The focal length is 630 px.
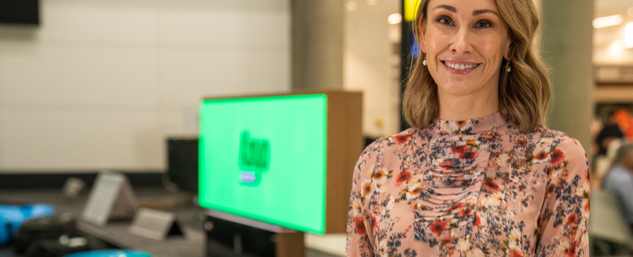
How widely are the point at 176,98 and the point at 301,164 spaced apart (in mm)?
6114

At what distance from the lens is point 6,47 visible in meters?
7.63

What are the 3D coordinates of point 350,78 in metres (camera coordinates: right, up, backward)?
(0.53, 0.78, -9.79)

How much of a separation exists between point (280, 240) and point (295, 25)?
6188mm

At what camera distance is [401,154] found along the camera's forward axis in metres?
1.18

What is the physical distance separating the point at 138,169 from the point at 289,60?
243 centimetres

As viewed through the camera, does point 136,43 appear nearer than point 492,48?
No

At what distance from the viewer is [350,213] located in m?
1.21

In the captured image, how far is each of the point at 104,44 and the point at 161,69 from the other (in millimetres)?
740

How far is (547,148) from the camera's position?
1.04 metres

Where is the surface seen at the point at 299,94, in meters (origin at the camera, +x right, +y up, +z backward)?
(-0.06, 0.13, -2.36)

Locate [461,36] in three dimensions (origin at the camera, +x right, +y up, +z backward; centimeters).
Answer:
(25, 16, -107)

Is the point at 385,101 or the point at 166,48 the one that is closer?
the point at 166,48

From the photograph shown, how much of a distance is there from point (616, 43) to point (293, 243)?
1252cm

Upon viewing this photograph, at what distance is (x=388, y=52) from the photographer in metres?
9.84

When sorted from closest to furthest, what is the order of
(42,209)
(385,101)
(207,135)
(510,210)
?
1. (510,210)
2. (207,135)
3. (42,209)
4. (385,101)

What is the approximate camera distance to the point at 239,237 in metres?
2.76

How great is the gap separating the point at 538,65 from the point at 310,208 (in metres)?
1.32

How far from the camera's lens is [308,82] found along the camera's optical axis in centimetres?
783

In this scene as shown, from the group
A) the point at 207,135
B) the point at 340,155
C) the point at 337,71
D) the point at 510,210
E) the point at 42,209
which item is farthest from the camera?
the point at 337,71

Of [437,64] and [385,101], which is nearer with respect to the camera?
[437,64]

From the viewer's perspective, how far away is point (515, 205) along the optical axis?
1040mm

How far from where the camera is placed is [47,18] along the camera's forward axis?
7.75 metres
